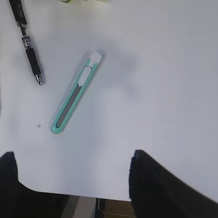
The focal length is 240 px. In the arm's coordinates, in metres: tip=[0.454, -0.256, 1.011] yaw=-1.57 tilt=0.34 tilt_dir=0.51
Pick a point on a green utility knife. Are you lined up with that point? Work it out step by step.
Green utility knife: at (77, 92)
Going straight down, the gripper lands at: (96, 105)
Offset right in the image ≈ -0.026 m
Offset up in the image ≈ 0.019 m
Image right, in the arm's axes = (cos(yaw), sin(yaw)) = (cos(-1.57), sin(-1.57)) = (0.001, -1.000)
Image up, in the arm's axes = (-sin(yaw), cos(yaw)) = (1.000, 0.001)
Move = offset right × image right + offset up × image up = -0.026 × (0.001, -1.000) + 0.019 × (1.000, 0.001) = (0.019, 0.026) m
New position = tip + move = (0.454, -0.256) + (0.019, 0.026) = (0.473, -0.230) m
Distance to move = √(0.019² + 0.026²) = 0.032 m
Lined up (within 0.02 m)? 0.032 ≥ 0.02, so no
